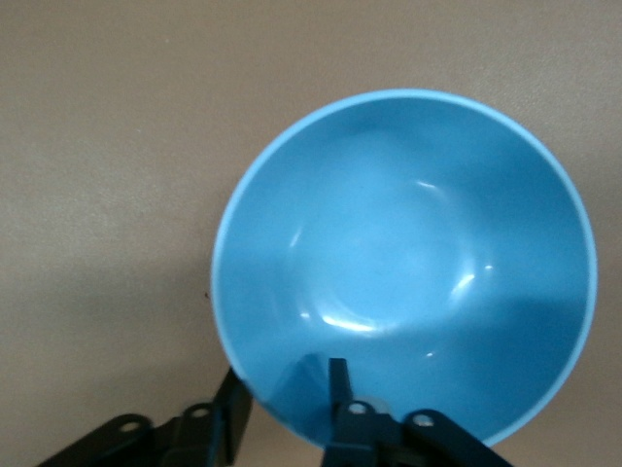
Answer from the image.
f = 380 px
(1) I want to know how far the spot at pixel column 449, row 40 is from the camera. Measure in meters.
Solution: 0.176 m
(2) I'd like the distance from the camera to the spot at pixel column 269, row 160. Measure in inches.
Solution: 5.1 in
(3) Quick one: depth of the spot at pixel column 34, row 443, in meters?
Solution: 0.197 m
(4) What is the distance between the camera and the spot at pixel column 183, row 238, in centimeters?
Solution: 18.6 cm
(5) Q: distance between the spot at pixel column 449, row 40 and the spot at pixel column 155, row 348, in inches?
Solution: 8.2 in
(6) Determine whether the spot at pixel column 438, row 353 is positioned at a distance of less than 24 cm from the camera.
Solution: yep
